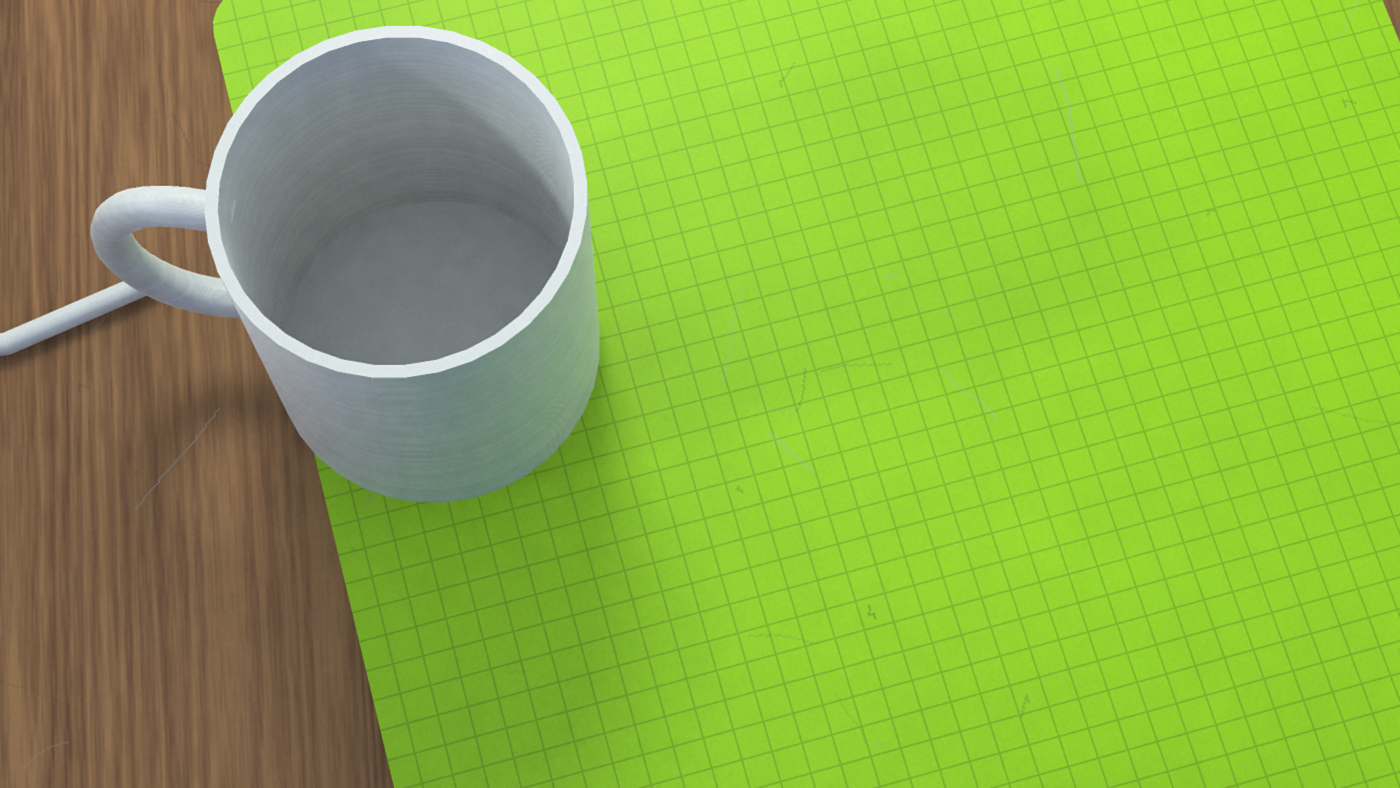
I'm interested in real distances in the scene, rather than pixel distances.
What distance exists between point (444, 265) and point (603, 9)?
0.09 m

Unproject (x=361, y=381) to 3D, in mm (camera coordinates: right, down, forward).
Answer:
(-77, -3, 541)

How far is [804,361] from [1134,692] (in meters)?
0.12

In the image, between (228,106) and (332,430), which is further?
(228,106)

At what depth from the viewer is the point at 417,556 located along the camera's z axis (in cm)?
63.0

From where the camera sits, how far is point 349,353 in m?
0.64

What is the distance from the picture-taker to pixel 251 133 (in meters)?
0.56

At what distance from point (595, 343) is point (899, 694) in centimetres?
12.1

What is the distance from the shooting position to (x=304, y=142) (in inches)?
23.40

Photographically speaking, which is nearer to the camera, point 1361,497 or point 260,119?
point 260,119

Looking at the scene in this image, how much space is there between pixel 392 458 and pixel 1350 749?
0.26 metres

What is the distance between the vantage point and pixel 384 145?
619mm

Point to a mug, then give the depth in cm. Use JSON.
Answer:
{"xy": [395, 258], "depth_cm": 65.2}

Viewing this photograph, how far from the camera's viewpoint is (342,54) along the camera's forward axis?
0.57 metres

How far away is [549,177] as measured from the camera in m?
0.60

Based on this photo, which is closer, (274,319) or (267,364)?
(267,364)

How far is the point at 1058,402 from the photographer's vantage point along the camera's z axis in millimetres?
646

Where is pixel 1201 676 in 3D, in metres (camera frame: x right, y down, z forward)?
(0.131, 0.074, 0.622)
